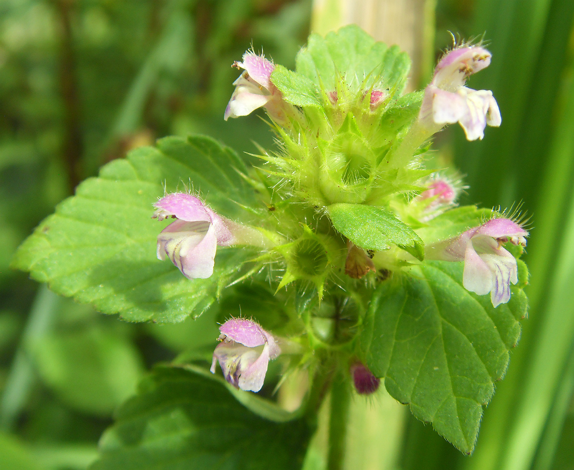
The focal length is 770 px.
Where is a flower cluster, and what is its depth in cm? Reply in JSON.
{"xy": [354, 186], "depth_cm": 8.8}
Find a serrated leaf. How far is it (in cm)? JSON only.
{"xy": [128, 232], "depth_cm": 9.9}
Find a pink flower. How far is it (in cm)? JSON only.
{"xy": [485, 256], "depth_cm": 8.6}
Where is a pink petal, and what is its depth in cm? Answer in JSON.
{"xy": [460, 66], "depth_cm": 9.3}
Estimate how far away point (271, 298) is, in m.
0.10
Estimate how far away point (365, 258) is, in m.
0.09
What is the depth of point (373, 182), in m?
0.09
